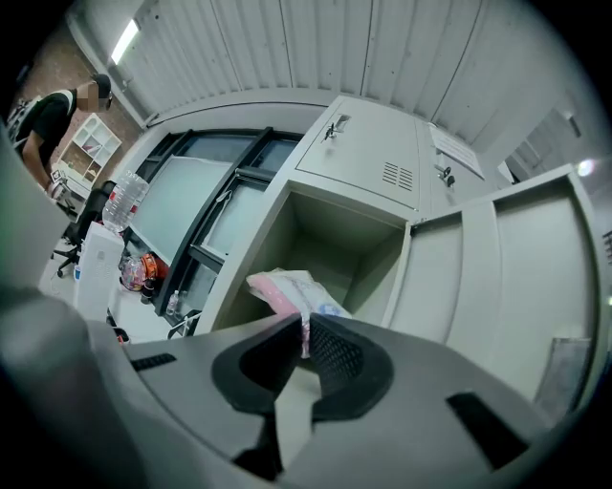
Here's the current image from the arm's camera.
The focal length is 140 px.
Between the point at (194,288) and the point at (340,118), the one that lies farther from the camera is the point at (194,288).
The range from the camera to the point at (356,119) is 0.328 meters.
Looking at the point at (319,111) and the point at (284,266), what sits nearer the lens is the point at (284,266).
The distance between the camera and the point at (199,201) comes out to 1.237 meters.
